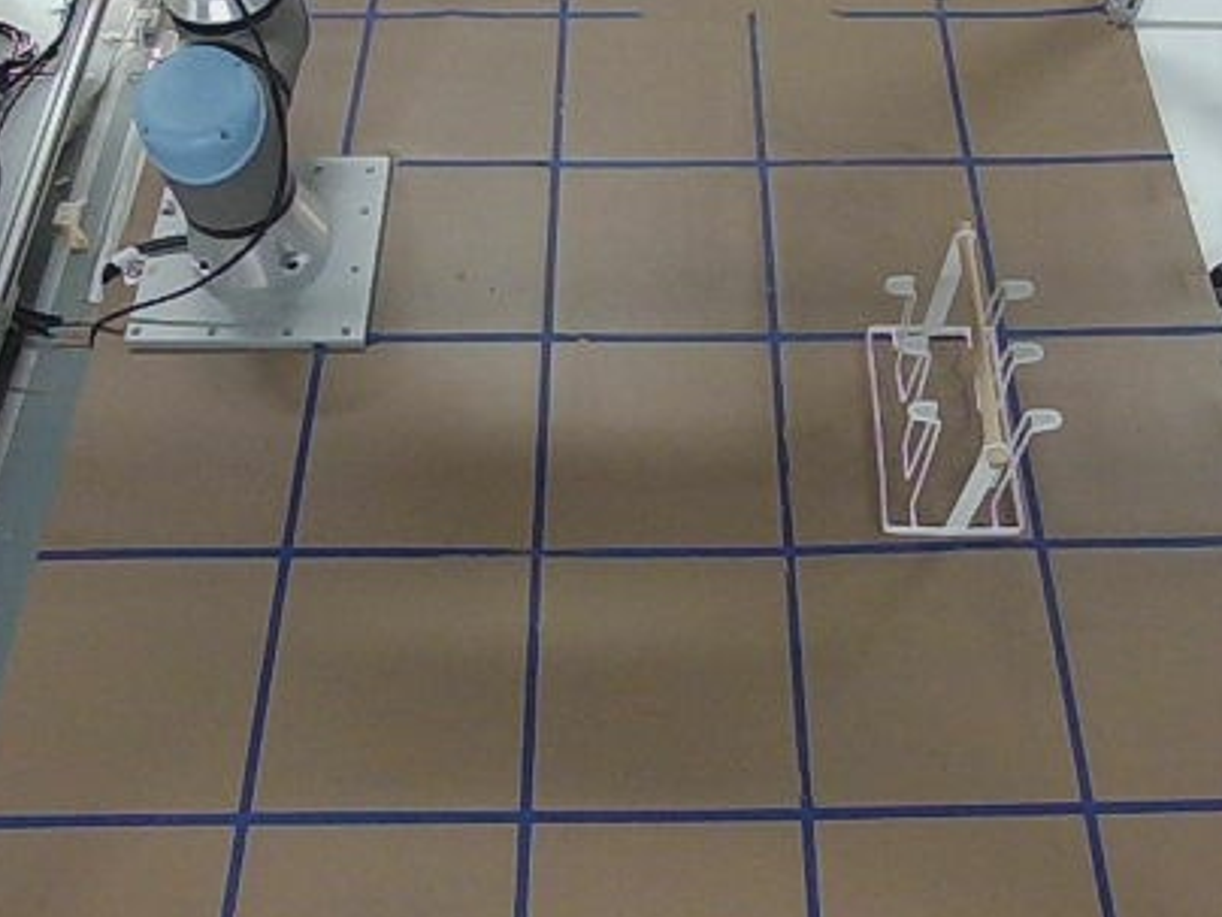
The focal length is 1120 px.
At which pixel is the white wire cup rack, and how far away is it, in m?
(951, 443), 1.115 m
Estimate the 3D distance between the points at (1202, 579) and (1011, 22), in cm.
73.6
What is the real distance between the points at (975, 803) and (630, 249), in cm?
65.7
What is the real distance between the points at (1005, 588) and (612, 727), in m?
0.39
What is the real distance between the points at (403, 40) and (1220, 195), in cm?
102.6
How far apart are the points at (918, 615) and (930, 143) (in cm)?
57.5
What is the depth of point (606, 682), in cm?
100.3
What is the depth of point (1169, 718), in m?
0.98
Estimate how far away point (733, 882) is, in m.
0.92
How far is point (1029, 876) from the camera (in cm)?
91.8
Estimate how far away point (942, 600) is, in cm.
103.5
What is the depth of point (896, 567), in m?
1.05
